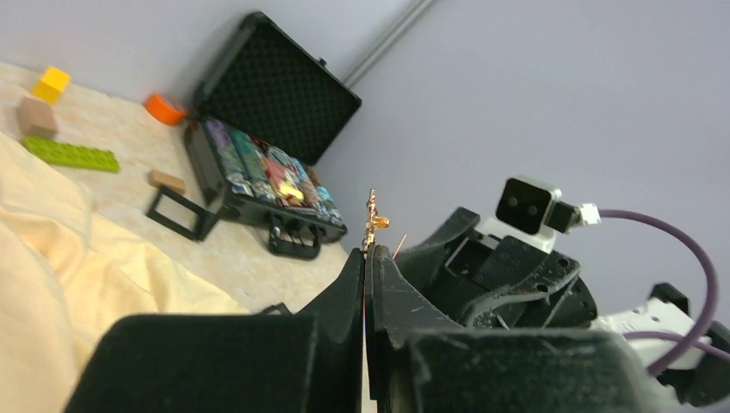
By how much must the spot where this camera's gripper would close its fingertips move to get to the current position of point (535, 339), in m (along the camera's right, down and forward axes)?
(0.017, -0.006, -0.111)

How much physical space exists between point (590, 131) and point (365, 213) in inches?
20.25

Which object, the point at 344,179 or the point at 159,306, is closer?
the point at 159,306

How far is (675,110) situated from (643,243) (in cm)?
25.2

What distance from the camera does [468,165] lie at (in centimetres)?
82.8

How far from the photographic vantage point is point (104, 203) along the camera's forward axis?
1.451 ft

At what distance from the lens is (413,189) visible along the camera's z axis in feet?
2.862

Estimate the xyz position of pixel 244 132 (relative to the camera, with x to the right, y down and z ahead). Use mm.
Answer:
(-255, -150, 746)

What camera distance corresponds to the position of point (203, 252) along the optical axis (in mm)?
514

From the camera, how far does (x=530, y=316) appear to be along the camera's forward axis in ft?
0.837

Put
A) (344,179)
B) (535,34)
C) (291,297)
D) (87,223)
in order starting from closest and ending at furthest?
(291,297) → (87,223) → (535,34) → (344,179)

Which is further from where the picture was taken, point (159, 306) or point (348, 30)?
point (348, 30)

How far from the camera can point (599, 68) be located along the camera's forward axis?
0.734 metres

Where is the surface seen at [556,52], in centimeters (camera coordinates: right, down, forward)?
(38.6, -32.2, 76.8)

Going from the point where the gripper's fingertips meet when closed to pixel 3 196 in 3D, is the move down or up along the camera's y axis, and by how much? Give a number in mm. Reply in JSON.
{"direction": "up", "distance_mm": 29}

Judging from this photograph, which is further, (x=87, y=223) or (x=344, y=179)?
(x=344, y=179)

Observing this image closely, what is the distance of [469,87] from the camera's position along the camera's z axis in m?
0.836

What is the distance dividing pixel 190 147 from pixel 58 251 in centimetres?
33.5

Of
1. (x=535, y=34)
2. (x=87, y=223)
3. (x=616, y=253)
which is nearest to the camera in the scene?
(x=87, y=223)

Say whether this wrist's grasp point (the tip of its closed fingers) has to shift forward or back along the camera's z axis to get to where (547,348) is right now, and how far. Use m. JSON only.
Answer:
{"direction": "back", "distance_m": 0.113}

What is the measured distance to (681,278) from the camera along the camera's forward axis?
0.659m

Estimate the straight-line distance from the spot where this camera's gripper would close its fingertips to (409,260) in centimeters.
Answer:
9.5

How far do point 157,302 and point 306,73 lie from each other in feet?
1.715

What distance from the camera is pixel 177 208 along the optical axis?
1.751 ft

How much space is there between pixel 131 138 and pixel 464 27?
2.353 feet

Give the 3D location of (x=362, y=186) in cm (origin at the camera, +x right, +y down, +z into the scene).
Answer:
(-2.0, -5.0, 92.0)

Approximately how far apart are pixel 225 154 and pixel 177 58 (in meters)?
0.185
